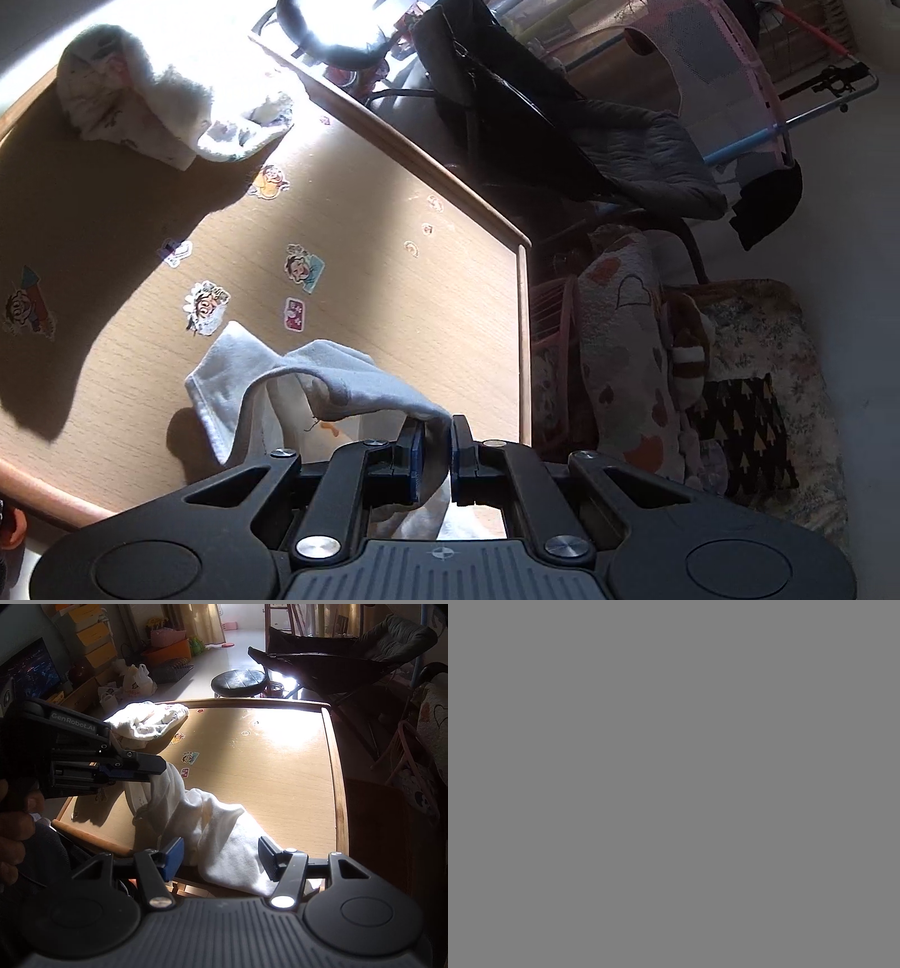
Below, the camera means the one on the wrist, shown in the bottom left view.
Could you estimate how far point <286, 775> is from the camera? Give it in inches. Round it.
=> I'd say 12 in.
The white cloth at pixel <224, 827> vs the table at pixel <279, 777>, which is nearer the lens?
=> The closer one is the white cloth.
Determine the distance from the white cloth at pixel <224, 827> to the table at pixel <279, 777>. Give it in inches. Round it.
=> Around 5 in.
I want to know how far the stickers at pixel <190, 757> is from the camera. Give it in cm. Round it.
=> Roughly 35 cm from the viewpoint.
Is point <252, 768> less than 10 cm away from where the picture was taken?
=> No
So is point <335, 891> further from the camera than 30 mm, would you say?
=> Yes
